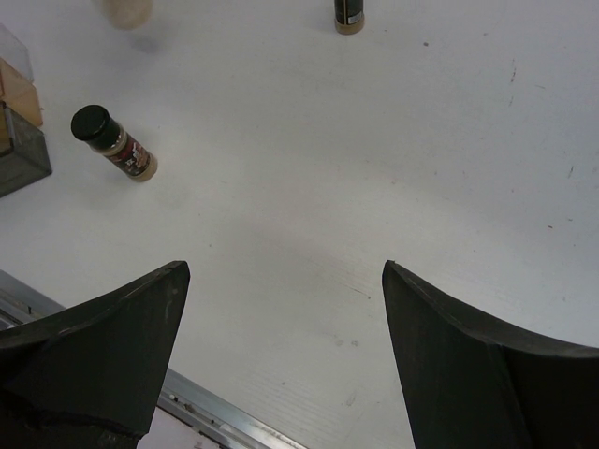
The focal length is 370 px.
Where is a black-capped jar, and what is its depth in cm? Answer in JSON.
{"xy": [94, 126], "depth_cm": 35.8}
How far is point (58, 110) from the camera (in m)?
0.506
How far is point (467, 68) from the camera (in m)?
0.443
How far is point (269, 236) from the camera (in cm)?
41.1
